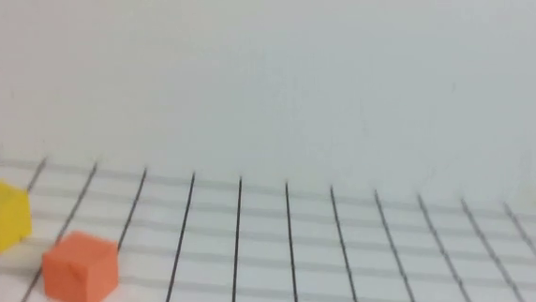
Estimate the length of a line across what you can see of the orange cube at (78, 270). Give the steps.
Physical size ≈ 5.1 cm
Edges: (42, 259), (118, 282)
Size in pixels = √((118 − 42)² + (282 − 259)²) = 79 px
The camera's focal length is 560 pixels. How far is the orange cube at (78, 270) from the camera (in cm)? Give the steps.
Depth = focal length × physical size / size in pixels = 560 × 5.1 / 79 = 36.2 cm
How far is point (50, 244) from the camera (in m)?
0.43
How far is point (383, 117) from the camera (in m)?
0.54
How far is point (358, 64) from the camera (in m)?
0.51
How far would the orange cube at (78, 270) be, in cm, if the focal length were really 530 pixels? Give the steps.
Depth = focal length × physical size / size in pixels = 530 × 5.1 / 79 = 34.2 cm
